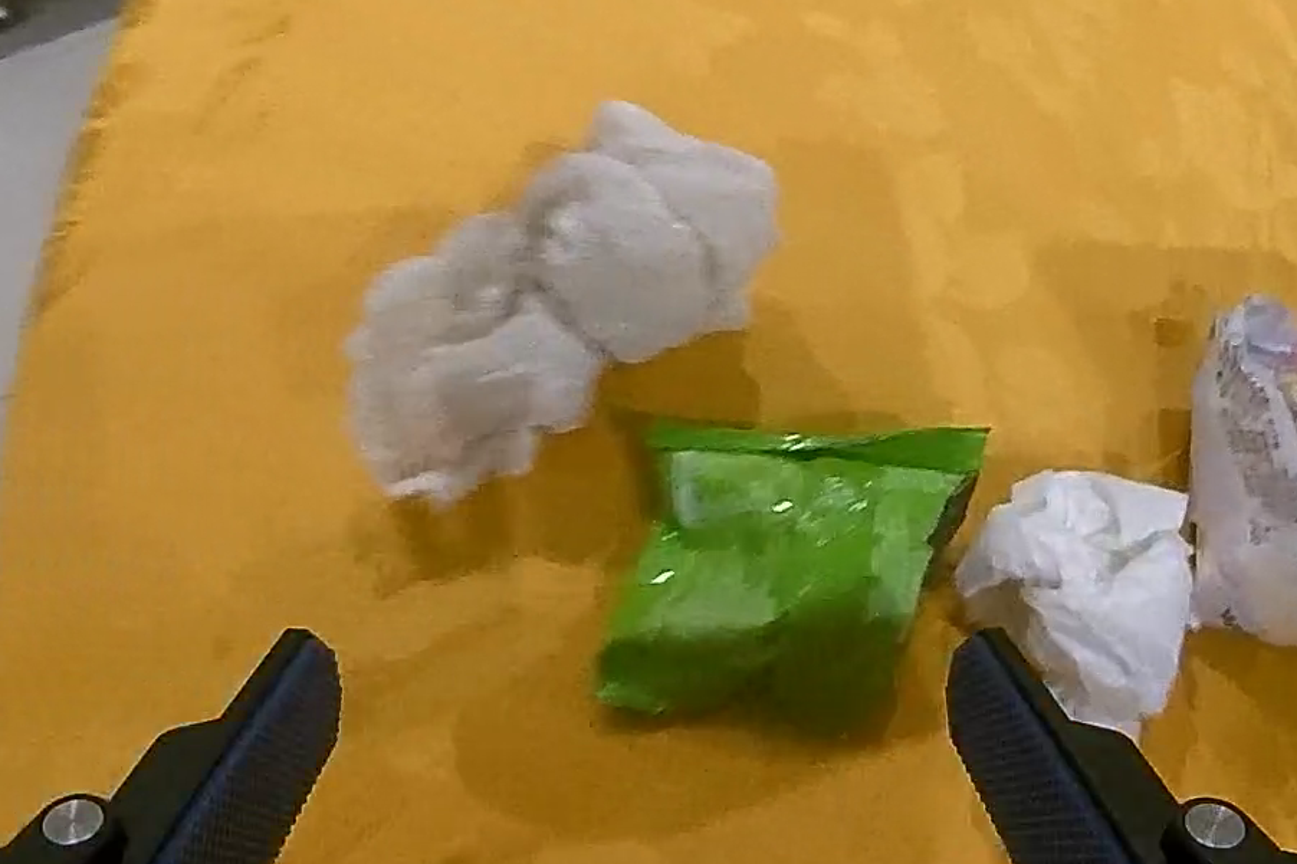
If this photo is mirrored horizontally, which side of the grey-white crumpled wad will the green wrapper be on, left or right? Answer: Left
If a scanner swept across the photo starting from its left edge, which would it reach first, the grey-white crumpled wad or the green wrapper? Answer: The grey-white crumpled wad
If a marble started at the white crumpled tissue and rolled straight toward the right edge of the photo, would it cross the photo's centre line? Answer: No
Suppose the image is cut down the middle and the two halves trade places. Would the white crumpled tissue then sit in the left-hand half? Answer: Yes
